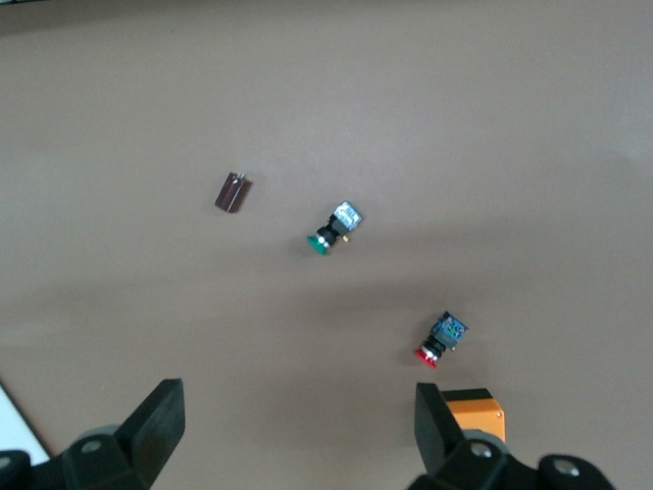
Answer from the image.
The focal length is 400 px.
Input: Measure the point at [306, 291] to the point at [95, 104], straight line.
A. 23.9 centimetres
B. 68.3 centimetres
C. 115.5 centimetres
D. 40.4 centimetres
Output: D
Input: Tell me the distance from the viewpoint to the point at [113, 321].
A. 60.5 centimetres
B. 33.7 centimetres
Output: A
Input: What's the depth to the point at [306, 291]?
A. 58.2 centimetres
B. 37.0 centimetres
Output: A
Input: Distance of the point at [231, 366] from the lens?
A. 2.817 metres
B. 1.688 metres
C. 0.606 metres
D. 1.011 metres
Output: C
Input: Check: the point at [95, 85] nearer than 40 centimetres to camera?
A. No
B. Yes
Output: A
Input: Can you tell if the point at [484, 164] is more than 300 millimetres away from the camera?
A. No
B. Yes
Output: B
